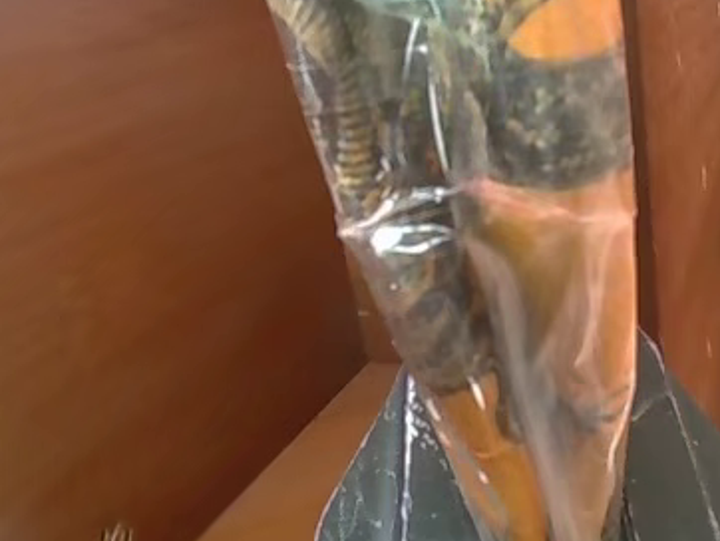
Estimate how far from the lens the spot at pixel (717, 534) is. Answer in centimeters.
About 6.1 cm
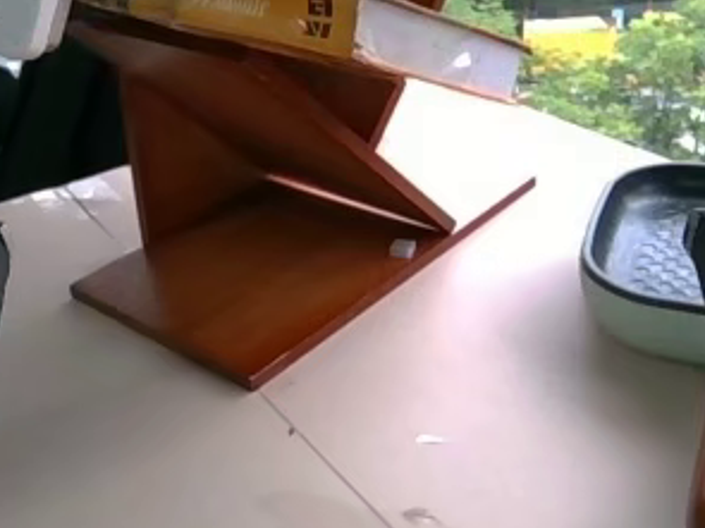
Estimate how far from the lens the book @ (295, 20) is. Answer in centimeters.
About 34.6 cm
